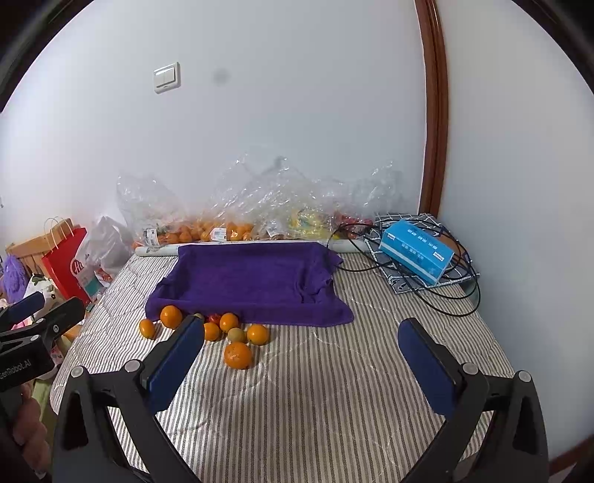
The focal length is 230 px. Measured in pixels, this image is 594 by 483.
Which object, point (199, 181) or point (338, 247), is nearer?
point (338, 247)

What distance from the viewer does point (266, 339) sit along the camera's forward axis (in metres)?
0.342

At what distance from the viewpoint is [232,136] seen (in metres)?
0.566

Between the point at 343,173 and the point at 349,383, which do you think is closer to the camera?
the point at 349,383

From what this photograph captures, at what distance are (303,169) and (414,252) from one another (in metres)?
0.384

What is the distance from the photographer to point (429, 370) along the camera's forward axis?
73mm

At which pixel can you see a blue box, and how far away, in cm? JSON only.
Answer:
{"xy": [416, 251], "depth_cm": 42.7}

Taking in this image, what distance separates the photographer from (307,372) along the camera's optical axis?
30.3 cm

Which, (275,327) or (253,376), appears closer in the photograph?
(253,376)

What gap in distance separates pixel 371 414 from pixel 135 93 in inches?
38.10

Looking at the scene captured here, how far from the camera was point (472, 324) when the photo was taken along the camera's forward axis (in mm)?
337

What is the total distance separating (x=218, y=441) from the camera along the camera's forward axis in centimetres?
20.6

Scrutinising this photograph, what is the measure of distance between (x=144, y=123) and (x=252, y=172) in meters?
0.413

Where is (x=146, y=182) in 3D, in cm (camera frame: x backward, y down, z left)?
(-45.0, -17.0, 37.8)

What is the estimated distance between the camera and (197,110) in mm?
513

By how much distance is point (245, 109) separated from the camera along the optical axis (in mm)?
528

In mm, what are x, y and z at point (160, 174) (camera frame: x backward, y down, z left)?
(-601, -249, 449)

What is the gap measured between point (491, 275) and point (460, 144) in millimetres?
359
